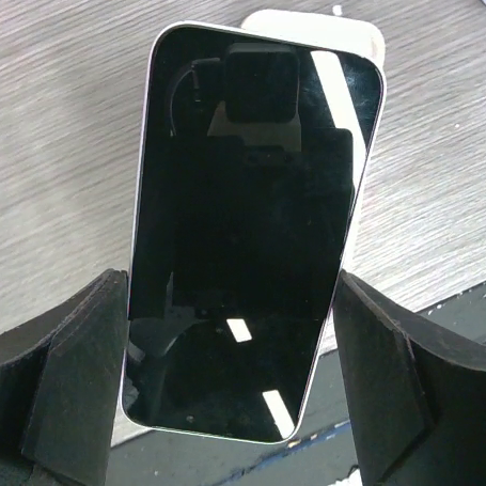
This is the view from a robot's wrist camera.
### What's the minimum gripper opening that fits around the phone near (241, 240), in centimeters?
7.2 cm

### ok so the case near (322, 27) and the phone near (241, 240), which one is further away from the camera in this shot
The case

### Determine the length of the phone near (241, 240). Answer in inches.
7.8 in

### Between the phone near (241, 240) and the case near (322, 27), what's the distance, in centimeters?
13.8 cm

